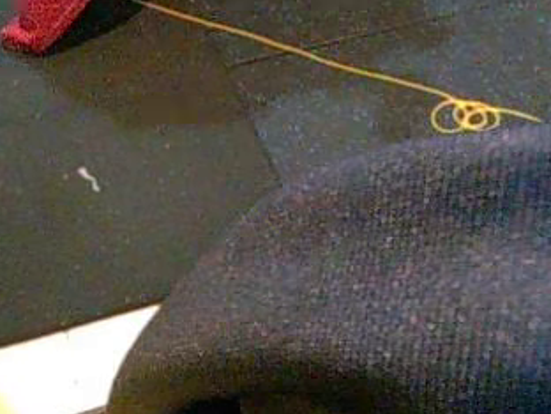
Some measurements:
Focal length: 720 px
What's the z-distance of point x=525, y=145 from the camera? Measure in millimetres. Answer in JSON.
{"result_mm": 62}
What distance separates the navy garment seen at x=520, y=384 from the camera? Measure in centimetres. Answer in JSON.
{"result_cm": 5.4}
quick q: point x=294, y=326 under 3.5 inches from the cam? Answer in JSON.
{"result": true}
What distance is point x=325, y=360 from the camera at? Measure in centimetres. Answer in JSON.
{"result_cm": 5.9}
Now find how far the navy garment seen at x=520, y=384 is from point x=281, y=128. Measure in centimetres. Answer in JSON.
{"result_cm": 113.9}
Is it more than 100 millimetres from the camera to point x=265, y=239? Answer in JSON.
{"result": false}
